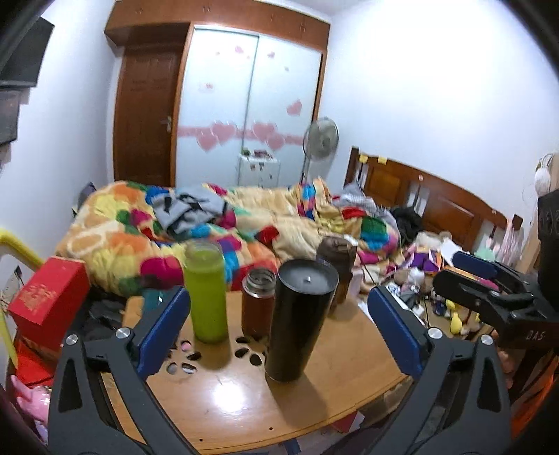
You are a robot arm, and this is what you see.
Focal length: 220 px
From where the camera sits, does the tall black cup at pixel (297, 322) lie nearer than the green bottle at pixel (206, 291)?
Yes.
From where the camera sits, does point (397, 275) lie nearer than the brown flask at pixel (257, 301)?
No.
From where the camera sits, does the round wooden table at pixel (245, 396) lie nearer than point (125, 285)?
Yes.
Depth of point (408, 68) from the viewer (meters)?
Approx. 1.061 meters.
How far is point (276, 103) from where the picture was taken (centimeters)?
Approx. 206.3 centimeters.
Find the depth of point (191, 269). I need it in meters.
Approx. 0.266 meters.
